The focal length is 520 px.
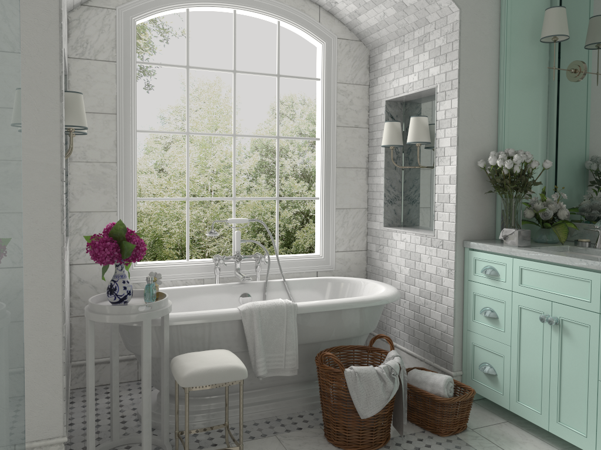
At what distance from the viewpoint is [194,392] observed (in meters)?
3.27

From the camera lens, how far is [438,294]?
3816mm

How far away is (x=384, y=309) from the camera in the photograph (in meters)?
4.50

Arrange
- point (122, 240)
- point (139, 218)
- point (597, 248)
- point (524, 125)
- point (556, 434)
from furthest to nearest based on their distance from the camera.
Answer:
1. point (139, 218)
2. point (524, 125)
3. point (597, 248)
4. point (556, 434)
5. point (122, 240)

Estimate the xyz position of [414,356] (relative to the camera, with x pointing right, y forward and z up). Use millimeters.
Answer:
(900, 4122, -1218)

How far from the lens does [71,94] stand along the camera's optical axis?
296 cm

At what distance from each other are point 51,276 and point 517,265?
2.67 m

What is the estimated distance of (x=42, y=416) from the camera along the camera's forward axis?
2.66m

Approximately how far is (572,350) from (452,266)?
0.97 m

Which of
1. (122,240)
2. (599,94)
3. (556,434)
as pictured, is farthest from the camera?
(599,94)

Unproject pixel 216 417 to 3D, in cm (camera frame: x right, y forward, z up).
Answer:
(-53, 329, -136)

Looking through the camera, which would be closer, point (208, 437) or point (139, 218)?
point (208, 437)

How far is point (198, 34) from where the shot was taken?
914cm

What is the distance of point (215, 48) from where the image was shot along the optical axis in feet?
30.4

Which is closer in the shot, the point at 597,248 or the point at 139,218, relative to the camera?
the point at 597,248

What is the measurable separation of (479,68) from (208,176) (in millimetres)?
6369

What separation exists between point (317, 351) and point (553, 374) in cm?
144

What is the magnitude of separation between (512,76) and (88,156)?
10.2 ft

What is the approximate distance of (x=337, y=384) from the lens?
2.97m

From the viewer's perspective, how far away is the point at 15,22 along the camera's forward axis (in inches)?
55.0

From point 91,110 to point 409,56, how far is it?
2467mm

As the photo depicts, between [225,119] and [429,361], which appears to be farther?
[225,119]

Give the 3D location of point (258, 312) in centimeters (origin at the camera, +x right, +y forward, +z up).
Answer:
(-25, 315, -67)
